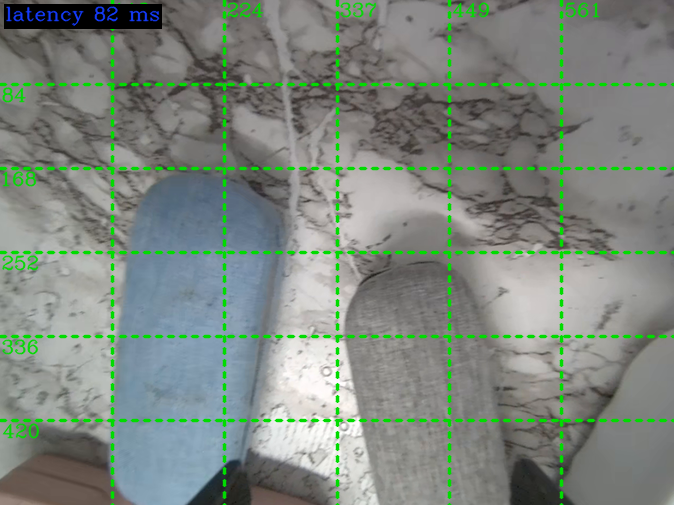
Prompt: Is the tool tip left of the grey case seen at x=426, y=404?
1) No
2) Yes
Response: 2

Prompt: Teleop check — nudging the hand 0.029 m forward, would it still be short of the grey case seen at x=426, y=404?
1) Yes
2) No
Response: 1

